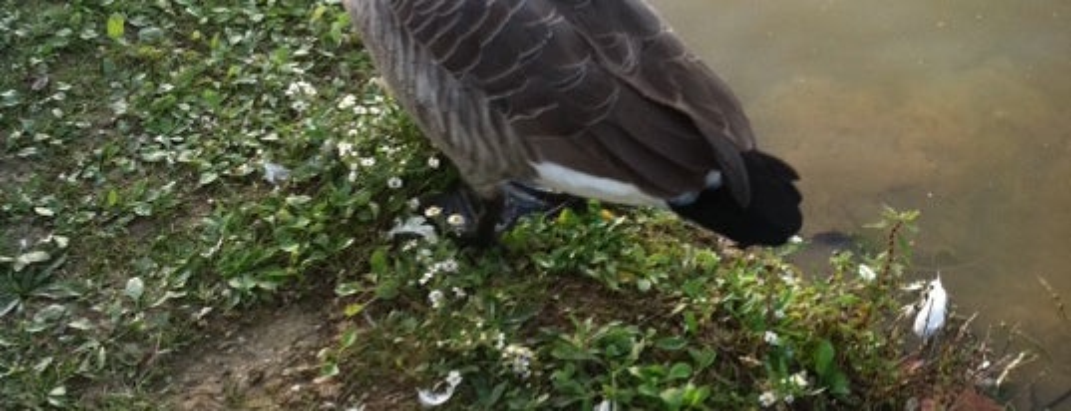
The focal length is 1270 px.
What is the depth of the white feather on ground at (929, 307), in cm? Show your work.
Edges: (940, 276), (918, 336)
True size ≈ 17.7 cm
Size in pixels = sqrt((940 - 918)^2 + (336 - 276)^2) = 64 px
Distance = focal length * true size / size in pixels = 1270 * 17.7 / 64 = 351.2 cm
